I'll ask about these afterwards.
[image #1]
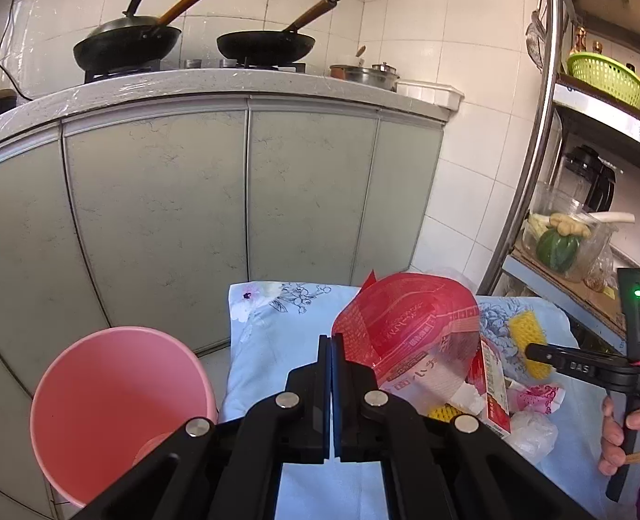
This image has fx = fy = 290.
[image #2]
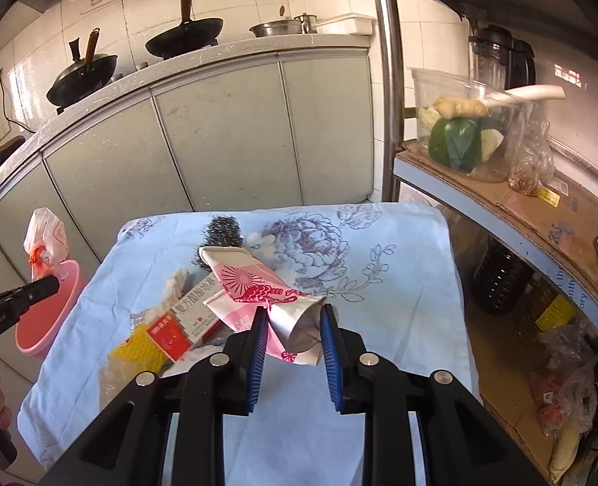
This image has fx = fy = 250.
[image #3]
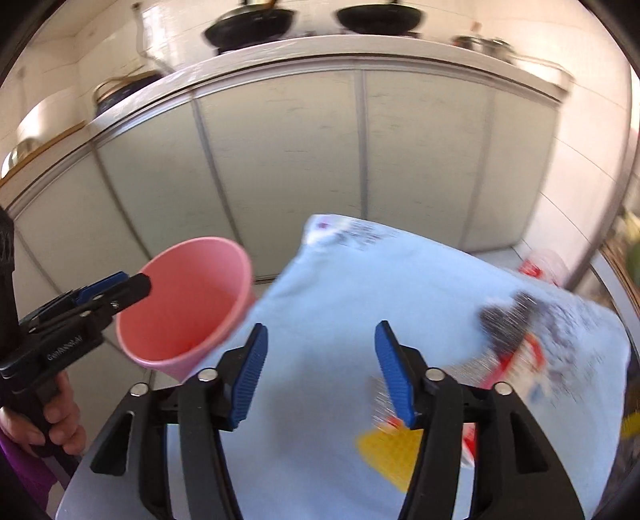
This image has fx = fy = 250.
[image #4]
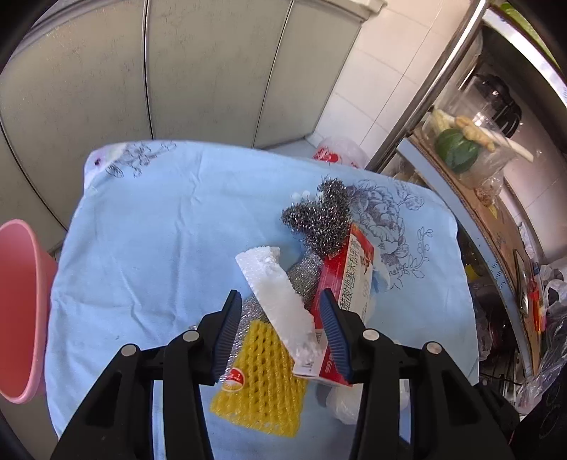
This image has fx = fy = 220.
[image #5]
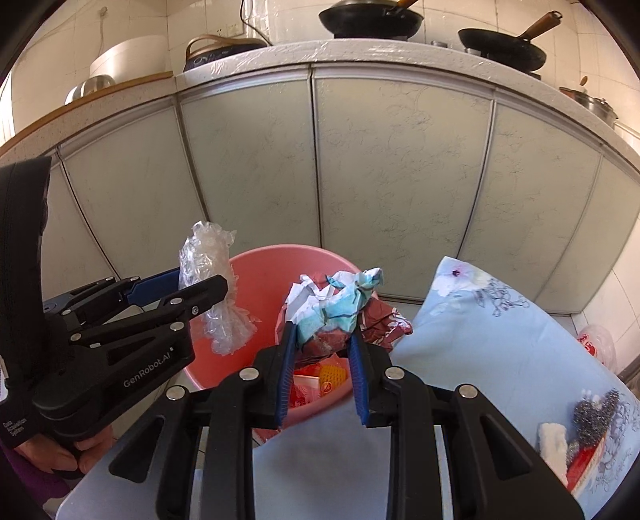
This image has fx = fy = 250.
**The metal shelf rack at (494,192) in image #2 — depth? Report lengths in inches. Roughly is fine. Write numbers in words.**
Eleven inches

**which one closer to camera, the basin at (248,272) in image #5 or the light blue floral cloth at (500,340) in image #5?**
The light blue floral cloth

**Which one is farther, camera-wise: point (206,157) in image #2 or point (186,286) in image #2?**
Point (206,157) in image #2

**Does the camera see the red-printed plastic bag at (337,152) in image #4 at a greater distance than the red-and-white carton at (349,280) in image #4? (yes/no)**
Yes

